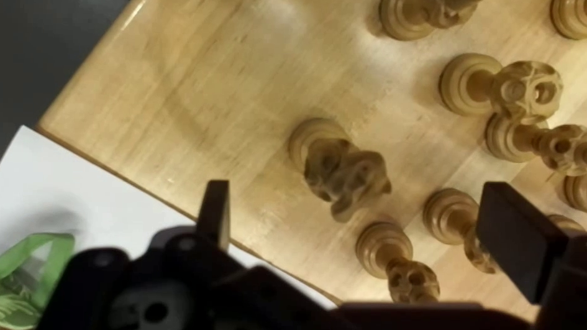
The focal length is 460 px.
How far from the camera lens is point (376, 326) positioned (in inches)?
3.49

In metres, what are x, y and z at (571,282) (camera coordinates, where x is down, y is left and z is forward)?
(0.024, -0.056, 0.097)

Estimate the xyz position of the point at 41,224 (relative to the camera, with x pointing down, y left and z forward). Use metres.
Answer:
(0.030, 0.127, 0.225)

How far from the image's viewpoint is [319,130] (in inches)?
8.58

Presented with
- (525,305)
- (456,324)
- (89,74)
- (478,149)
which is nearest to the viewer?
(456,324)

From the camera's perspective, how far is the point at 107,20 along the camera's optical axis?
45.16 inches

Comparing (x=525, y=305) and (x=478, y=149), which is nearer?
(x=478, y=149)

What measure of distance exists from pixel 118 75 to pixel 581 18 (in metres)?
0.218

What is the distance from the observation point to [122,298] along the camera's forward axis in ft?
0.319

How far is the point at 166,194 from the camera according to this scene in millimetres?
230

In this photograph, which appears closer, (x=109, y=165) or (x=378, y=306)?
(x=378, y=306)

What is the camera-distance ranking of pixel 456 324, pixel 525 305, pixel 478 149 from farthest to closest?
1. pixel 525 305
2. pixel 478 149
3. pixel 456 324

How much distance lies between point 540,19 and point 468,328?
18.9 centimetres

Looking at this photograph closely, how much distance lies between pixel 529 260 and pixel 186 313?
97 mm

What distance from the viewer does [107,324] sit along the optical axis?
0.087m

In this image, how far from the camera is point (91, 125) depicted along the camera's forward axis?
219mm

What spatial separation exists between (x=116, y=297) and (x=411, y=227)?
0.587ft

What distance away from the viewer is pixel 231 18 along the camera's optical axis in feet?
0.700

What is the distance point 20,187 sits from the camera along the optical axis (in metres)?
0.219

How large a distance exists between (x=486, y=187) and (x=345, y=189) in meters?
0.049

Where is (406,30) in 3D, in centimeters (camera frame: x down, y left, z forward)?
(-6.2, -5.2, 21.0)

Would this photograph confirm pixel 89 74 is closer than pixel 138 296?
No

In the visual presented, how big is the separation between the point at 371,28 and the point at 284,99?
0.054m
